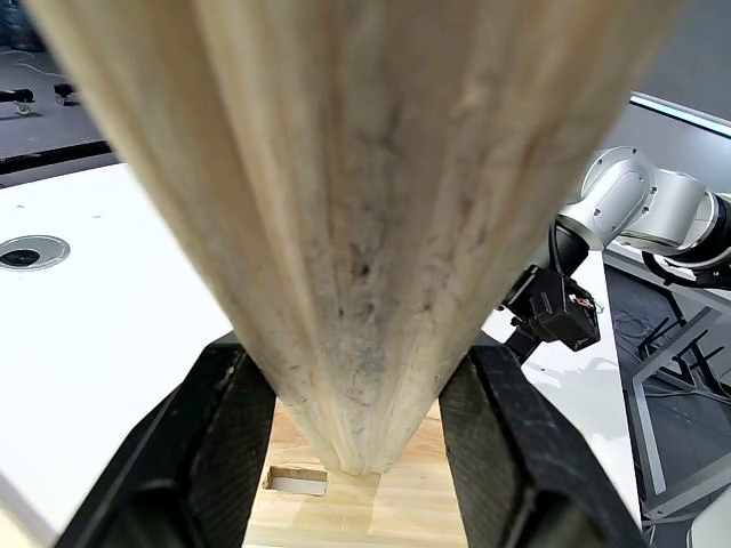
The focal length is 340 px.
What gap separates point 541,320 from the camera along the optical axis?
0.720 ft

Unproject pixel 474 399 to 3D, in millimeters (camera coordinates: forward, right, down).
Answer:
(65, 20, 19)

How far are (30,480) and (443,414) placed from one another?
25.0 centimetres

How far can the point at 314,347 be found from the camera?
0.064m

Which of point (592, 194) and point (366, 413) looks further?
point (592, 194)

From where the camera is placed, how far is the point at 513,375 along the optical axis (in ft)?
0.211

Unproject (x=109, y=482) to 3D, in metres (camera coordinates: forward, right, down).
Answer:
(0.053, -0.039, 0.028)

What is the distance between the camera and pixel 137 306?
0.306 m

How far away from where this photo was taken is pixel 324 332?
0.199ft

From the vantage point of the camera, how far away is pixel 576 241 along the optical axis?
252 mm

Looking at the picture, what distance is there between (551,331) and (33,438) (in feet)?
1.073

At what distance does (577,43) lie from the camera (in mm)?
34

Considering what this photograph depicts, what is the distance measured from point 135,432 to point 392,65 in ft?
0.216

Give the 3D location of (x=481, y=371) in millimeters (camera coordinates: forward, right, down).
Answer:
(64, 21, 14)

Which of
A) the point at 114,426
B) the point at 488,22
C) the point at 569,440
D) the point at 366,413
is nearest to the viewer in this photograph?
the point at 488,22

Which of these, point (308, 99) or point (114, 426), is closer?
point (308, 99)

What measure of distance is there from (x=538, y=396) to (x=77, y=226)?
17.65 inches

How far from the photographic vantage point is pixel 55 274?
1.003 ft

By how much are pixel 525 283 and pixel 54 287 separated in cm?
38.0

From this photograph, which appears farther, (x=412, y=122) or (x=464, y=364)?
(x=464, y=364)

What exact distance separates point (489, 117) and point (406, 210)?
1.5 centimetres

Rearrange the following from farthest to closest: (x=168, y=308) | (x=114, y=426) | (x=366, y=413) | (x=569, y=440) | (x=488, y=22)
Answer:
1. (x=168, y=308)
2. (x=114, y=426)
3. (x=366, y=413)
4. (x=569, y=440)
5. (x=488, y=22)

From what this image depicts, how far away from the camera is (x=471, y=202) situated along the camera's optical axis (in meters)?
0.047
